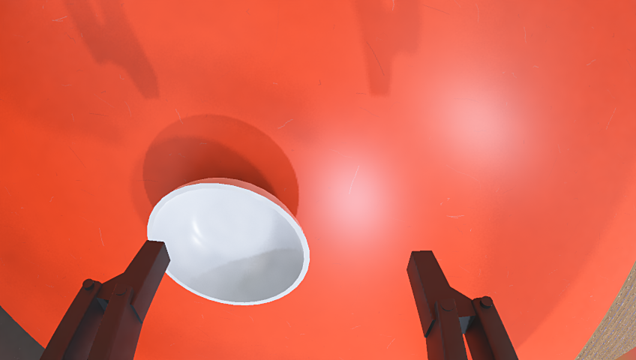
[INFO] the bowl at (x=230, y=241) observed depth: 200mm
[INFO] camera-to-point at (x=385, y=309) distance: 247mm
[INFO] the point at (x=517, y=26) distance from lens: 135mm
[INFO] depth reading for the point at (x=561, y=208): 198mm
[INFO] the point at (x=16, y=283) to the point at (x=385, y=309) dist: 404mm
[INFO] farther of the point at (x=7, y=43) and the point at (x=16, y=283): The point at (x=16, y=283)
